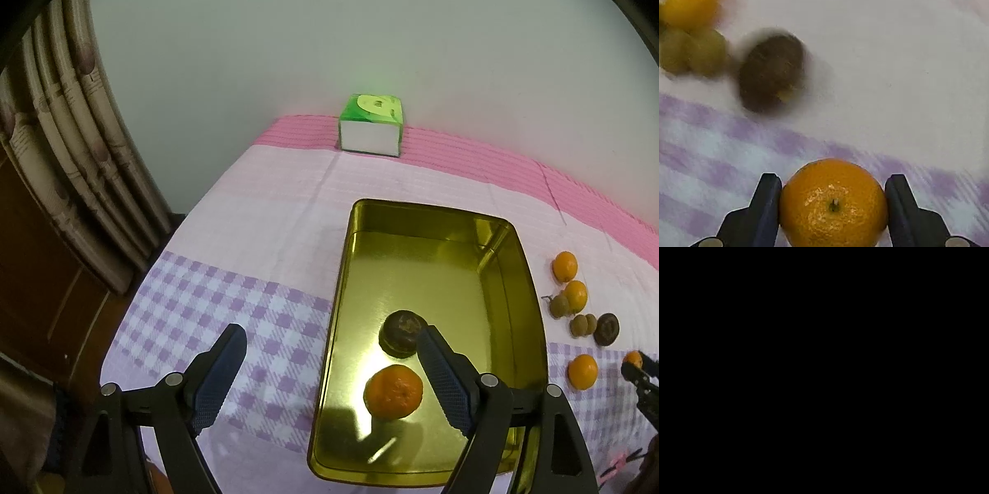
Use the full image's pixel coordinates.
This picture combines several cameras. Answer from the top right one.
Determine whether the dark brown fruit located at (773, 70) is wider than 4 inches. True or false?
false

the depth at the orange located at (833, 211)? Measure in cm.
9.8 centimeters

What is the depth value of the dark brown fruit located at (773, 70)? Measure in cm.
14.6 centimeters

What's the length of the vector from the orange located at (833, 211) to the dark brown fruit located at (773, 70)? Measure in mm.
72 millimeters

